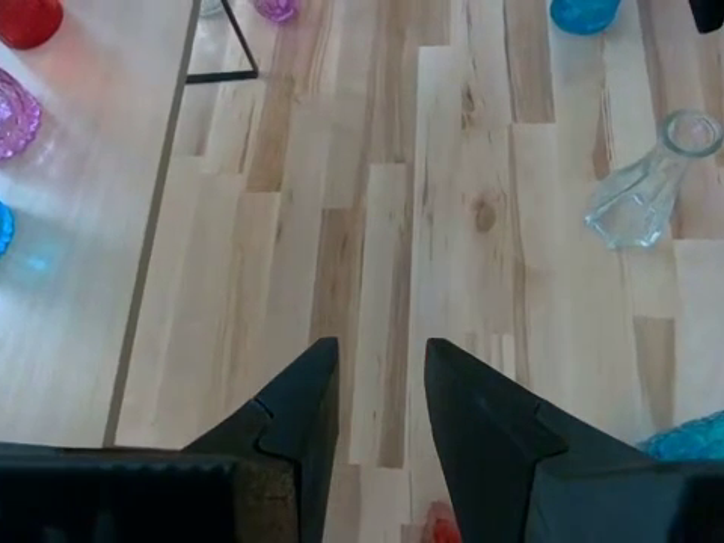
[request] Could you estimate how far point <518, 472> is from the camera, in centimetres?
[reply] 6.4 centimetres
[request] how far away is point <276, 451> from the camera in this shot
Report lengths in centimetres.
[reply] 6.0 centimetres
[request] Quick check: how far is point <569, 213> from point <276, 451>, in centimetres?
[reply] 43.8 centimetres
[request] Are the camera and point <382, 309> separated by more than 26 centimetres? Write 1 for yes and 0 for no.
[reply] 1
